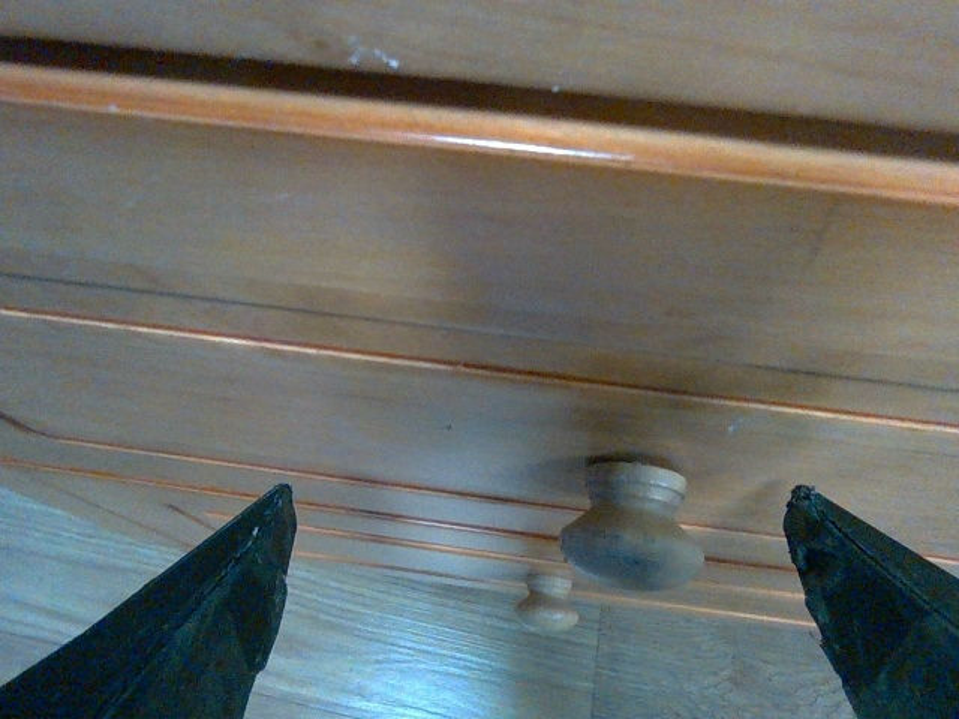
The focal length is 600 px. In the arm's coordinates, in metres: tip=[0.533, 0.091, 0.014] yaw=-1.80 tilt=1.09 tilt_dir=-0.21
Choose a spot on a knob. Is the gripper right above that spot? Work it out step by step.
Knob: pixel (633, 525)
Going straight down, the gripper lands at: (500, 681)
Offset right in the image ≈ 0.017 m
Offset up in the image ≈ -0.003 m
Image right, in the arm's axes = (cos(yaw), sin(yaw)) = (cos(-1.80), sin(-1.80)) = (-0.227, -0.974)
Image up, in the arm's axes = (-sin(yaw), cos(yaw)) = (0.974, -0.227)
Move = offset right * image right + offset up * image up = 0.017 * (-0.227, -0.974) + (-0.003) * (0.974, -0.227) = (-0.007, -0.016) m
Goal = tip + move = (0.533, 0.091) + (-0.007, -0.016) = (0.526, 0.075) m
Length of the move = sqrt((-0.007)^2 + (-0.016)^2) = 0.017 m
Lined up (within 0.02 m)? 0.017 < 0.02, so yes
